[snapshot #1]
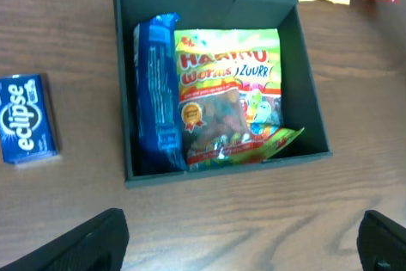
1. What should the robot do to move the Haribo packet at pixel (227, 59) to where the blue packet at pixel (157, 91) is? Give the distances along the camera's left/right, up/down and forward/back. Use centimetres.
6.7 to the left, then 4.5 down, then 5.6 back
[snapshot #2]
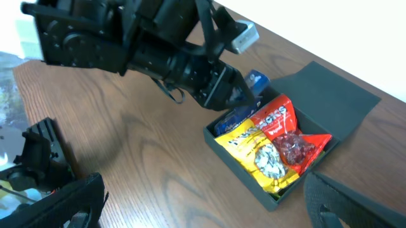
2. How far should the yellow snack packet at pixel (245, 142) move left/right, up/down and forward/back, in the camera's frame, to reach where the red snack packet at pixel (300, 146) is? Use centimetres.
10.9 to the right, then 0.8 down, then 0.2 forward
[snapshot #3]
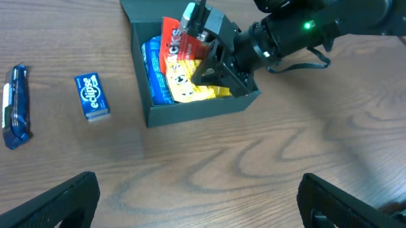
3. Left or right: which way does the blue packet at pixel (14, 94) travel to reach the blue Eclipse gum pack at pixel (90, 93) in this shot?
right
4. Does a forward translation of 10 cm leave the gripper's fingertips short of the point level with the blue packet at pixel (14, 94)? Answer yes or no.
Yes.
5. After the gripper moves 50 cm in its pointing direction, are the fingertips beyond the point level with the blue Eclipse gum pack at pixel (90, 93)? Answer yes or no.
Yes.
